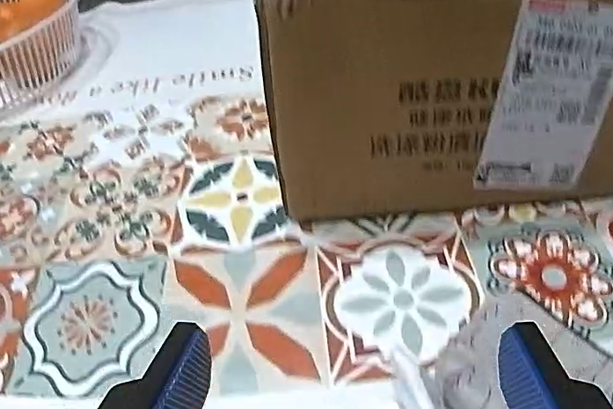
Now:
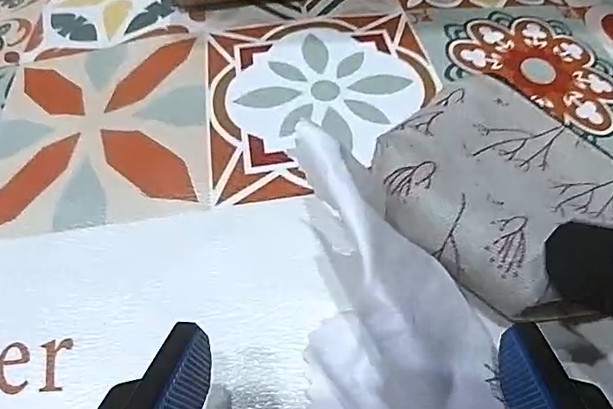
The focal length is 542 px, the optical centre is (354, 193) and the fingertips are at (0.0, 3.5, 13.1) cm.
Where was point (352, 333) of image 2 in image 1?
out of view
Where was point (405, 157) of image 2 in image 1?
[455, 365]
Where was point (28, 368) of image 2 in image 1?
out of view
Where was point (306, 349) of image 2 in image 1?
out of view
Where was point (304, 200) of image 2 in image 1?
[391, 382]
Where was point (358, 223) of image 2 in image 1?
out of view
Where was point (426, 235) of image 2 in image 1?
out of view
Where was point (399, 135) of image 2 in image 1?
[452, 350]
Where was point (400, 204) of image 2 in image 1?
[452, 393]
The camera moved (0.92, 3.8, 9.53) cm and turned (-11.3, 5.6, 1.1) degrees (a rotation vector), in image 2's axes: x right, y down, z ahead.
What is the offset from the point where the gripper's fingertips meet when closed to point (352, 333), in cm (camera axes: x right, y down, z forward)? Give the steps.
Same point in image 1: out of view, so can't triangulate
Estimated depth: about 13.1 cm
Right of the camera = (x - centre x) * depth / focal length = (352 - 354) * 13.1 / 542 = 0.0 cm
Down from the camera = (y - centre y) * depth / focal length = (333 - 193) * 13.1 / 542 = 3.4 cm
From the fingertips = (right, down, depth) - fingertips = (0.0, 3.4, 13.1) - (0.0, 3.5, 13.1) = (0.0, -0.1, 0.0) cm
Would closing now pinch that exact spot? yes
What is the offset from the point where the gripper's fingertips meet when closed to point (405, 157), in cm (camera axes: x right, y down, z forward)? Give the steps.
Same point in image 1: (455, 365)
Lens distortion: too large to triangulate
Estimated depth: about 14.5 cm
Right of the camera = (x - centre x) * depth / focal length = (405 - 354) * 14.5 / 542 = 1.4 cm
Down from the camera = (y - centre y) * depth / focal length = (157 - 193) * 14.5 / 542 = -1.0 cm
From the fingertips = (right, down, depth) - fingertips = (1.4, -1.0, 14.5) - (0.0, 3.5, 13.1) = (1.4, -4.5, 1.4) cm
Would closing now pinch that exact spot? no
